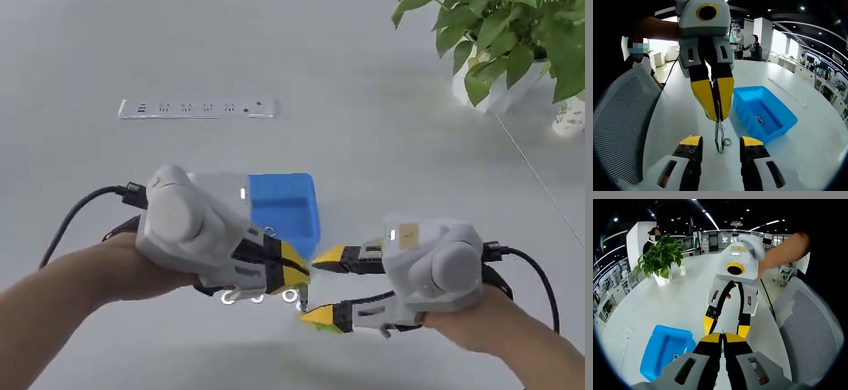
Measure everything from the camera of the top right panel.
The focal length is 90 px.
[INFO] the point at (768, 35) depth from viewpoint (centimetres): 320
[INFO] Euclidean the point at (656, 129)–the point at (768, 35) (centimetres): 504
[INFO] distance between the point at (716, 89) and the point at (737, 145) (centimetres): 13
